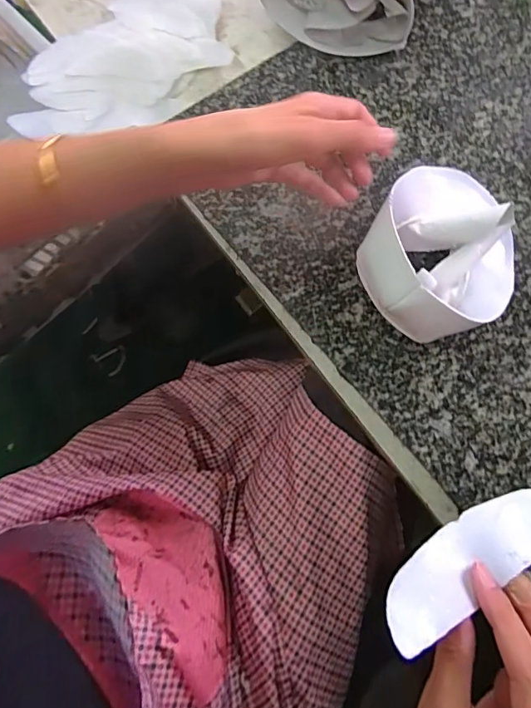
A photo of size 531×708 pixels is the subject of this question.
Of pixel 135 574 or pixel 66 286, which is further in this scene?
pixel 66 286

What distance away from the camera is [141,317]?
1290mm

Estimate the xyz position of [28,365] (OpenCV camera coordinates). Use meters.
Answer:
(-0.543, -0.010, 1.333)

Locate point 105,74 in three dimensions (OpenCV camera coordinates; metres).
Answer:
(-0.168, -0.300, 0.489)

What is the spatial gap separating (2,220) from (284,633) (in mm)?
373

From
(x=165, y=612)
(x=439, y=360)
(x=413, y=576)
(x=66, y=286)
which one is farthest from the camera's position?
(x=66, y=286)

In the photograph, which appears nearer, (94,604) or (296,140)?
(296,140)

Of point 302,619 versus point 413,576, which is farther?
point 302,619

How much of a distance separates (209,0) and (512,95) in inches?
14.26

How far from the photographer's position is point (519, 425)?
0.332 meters

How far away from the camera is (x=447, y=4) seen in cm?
42.1

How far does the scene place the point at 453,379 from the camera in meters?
0.348

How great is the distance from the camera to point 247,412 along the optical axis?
1.828 ft

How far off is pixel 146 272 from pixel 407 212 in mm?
1016

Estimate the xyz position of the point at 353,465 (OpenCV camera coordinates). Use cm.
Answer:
(8.4, 9.1, 45.1)

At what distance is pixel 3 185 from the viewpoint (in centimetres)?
31.0

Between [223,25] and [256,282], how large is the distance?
31.5 centimetres

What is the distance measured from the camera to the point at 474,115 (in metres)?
0.388

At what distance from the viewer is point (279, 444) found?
492mm

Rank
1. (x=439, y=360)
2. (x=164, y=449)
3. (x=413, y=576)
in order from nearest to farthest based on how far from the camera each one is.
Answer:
(x=413, y=576) < (x=439, y=360) < (x=164, y=449)

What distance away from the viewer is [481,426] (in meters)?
0.338

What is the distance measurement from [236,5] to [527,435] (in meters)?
0.542

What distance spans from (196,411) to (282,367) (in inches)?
3.97
